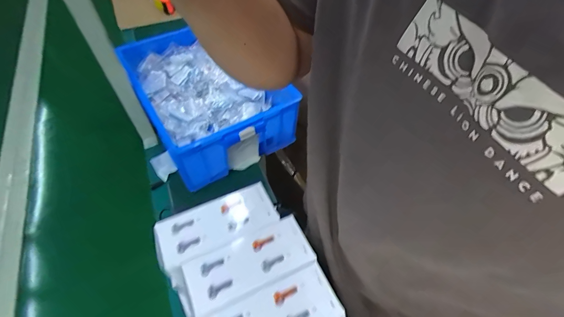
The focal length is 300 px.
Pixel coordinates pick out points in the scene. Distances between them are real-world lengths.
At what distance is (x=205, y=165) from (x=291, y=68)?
0.451m

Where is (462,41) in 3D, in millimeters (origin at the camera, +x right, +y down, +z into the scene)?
(112, -73, 186)

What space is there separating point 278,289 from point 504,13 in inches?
13.28

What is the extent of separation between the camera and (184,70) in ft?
3.050

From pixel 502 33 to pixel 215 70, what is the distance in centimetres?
87.9

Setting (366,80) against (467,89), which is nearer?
(467,89)

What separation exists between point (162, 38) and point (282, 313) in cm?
87.3

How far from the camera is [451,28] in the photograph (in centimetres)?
18.7

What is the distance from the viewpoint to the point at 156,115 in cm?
87.7

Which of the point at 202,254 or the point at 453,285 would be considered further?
the point at 202,254

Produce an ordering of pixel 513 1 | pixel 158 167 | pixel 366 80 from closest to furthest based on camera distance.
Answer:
pixel 513 1 < pixel 366 80 < pixel 158 167

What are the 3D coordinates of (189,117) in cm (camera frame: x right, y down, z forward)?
(-27.9, -12.3, 89.9)

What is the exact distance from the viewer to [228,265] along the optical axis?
38.1 cm

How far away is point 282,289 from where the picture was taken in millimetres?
365

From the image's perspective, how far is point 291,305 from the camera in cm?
35.5

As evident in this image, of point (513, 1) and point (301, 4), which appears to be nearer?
point (513, 1)

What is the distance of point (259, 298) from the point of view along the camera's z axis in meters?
0.358

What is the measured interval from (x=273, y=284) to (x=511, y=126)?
0.300 m

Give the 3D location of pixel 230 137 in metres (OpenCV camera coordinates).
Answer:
(-0.121, -0.050, 0.698)

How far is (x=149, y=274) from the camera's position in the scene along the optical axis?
1.398m

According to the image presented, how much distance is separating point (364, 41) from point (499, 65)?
0.322ft

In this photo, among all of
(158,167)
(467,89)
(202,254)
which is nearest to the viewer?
(467,89)

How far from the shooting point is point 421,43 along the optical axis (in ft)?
0.662
